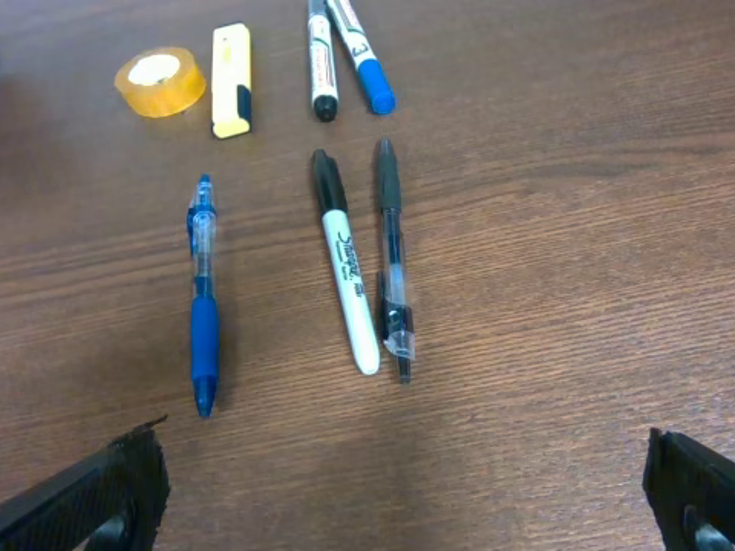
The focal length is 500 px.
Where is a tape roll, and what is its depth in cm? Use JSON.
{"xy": [161, 84], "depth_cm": 32.3}
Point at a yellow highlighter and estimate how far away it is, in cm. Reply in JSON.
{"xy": [233, 37], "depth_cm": 34.9}
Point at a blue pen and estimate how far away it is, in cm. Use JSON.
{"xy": [202, 216], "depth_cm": 26.4}
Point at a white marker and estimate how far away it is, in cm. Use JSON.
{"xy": [331, 196], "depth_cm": 25.6}
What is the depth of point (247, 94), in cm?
31.6
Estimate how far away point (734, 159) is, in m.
0.24
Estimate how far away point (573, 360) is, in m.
0.20
